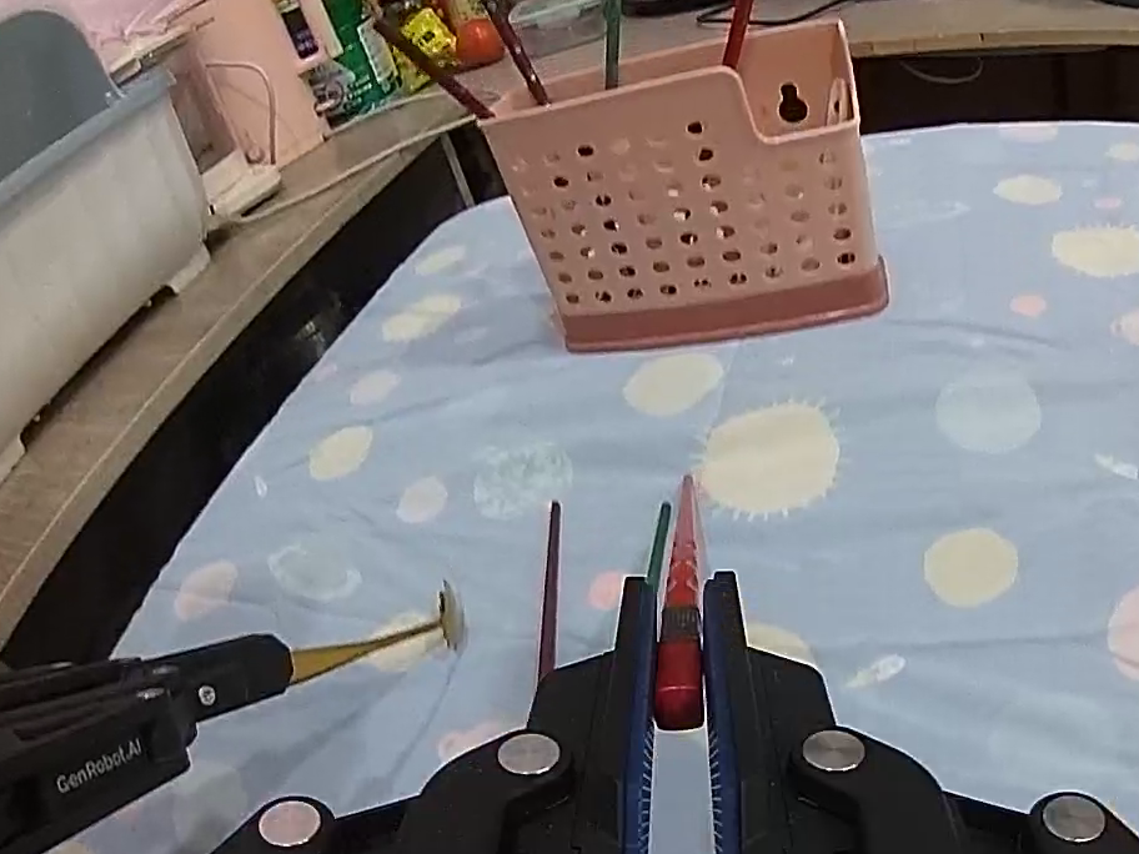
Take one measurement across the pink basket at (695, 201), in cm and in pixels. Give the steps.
Actual span ≈ 16.1 cm
Opposite edges: (658, 52), (709, 340)
Apparent span = √((709 − 658)² + (340 − 52)²) = 292 px
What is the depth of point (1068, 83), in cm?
79.7
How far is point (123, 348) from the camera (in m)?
0.512
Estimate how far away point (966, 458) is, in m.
0.307
